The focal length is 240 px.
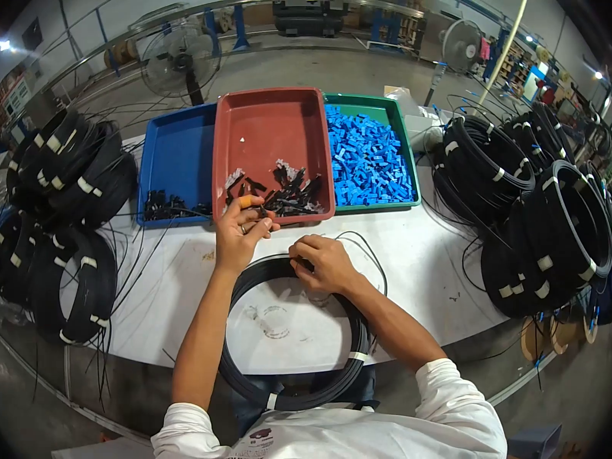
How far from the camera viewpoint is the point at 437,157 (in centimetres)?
58.3

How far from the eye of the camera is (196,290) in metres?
0.442

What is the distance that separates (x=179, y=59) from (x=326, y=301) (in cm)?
111.4

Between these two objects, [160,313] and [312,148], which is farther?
[312,148]

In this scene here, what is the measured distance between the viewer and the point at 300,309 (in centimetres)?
44.0

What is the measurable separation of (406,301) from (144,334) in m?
0.569

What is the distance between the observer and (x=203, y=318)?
1.036 feet

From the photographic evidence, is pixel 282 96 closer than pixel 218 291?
No

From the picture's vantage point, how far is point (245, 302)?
17.18 inches

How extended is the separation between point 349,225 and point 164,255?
441 mm

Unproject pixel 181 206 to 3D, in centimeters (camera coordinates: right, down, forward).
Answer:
(-30.5, -5.8, 51.8)

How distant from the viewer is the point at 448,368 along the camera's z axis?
0.938 ft

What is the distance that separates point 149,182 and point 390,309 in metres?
0.637

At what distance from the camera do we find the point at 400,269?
1.598 feet

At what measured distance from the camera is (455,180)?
0.506 metres

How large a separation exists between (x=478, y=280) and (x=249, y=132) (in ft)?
2.250

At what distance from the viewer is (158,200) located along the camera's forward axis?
1.694 ft

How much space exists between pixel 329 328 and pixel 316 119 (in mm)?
496

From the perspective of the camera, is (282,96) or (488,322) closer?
(488,322)

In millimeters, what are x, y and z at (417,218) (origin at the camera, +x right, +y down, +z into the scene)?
(279, -27, 545)

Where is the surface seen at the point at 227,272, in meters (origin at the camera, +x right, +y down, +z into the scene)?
(-0.120, 0.065, 0.343)

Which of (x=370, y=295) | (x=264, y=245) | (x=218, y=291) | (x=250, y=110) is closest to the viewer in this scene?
(x=218, y=291)

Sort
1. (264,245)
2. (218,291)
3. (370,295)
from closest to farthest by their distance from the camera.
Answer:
(218,291) → (370,295) → (264,245)
